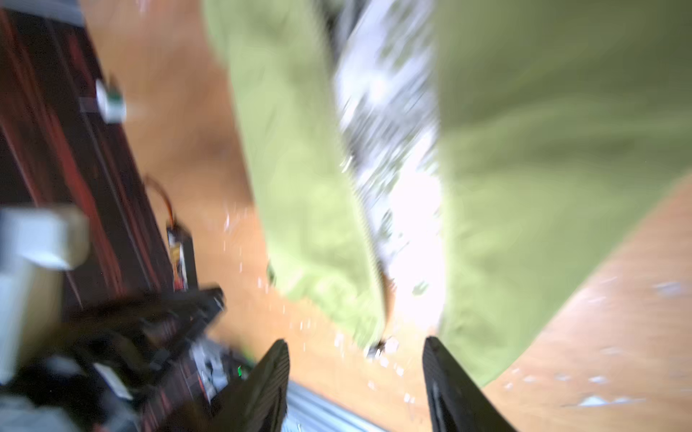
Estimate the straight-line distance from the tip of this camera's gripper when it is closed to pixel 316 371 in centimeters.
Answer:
30.3

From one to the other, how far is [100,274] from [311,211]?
2.088 ft

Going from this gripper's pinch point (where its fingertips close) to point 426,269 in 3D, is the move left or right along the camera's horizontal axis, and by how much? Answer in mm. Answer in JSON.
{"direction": "right", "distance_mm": 63}

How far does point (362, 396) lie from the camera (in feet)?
0.990

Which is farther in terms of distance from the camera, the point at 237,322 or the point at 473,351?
the point at 237,322

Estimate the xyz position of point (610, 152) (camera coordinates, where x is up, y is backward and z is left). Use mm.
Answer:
(30, -125, -133)

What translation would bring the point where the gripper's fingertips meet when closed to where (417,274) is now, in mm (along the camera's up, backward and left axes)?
(1, -115, -57)

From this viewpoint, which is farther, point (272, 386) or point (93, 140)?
point (93, 140)

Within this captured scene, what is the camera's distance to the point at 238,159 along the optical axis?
31.6 cm

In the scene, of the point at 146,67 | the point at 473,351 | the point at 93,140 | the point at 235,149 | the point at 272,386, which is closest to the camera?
the point at 272,386

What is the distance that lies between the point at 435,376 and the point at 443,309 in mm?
140

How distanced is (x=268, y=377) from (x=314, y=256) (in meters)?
0.141

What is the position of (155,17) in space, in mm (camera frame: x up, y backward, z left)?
(258, -338, 277)

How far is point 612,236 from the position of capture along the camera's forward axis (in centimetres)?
13.5

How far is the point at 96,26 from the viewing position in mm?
460

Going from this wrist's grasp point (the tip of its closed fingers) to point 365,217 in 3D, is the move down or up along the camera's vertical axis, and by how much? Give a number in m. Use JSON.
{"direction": "up", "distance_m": 0.048}

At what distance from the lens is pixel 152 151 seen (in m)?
0.469

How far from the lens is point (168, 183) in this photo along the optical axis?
1.525 feet

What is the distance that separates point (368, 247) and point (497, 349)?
12.3 centimetres

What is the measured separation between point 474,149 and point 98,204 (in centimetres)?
75.4

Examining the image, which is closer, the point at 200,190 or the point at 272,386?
the point at 272,386

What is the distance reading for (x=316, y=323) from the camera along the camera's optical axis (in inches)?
12.38

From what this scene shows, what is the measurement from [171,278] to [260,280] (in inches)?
17.47

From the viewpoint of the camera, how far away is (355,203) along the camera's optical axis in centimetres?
19.3

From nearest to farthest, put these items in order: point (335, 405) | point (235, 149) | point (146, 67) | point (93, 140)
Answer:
point (235, 149)
point (335, 405)
point (146, 67)
point (93, 140)

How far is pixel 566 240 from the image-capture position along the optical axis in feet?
0.479

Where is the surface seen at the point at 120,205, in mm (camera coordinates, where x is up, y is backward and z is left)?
(20, -569, 549)
